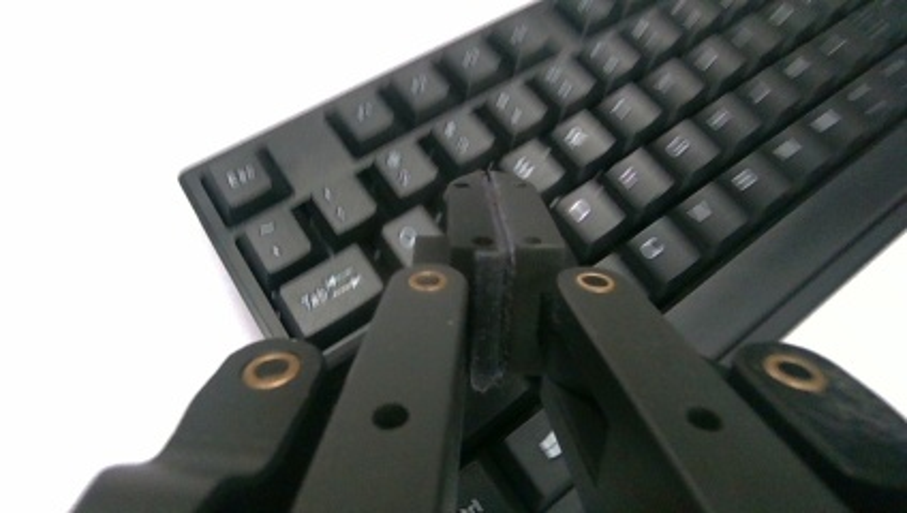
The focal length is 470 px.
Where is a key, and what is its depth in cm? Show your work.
Position in the image: (326, 302)
Endpoints: (286, 326), (375, 274)
Size in pixels = sqrt((375 - 286)^2 + (326 - 274)^2) = 103 px
Actual size ≈ 2.4 cm
Distance from the camera = focal length * actual size / size in pixels = 470 * 2.4 / 103 = 11.0 cm
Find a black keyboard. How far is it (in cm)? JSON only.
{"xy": [694, 118], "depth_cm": 13.8}
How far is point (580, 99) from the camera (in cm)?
13.8
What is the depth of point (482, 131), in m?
0.132
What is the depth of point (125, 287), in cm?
12.9
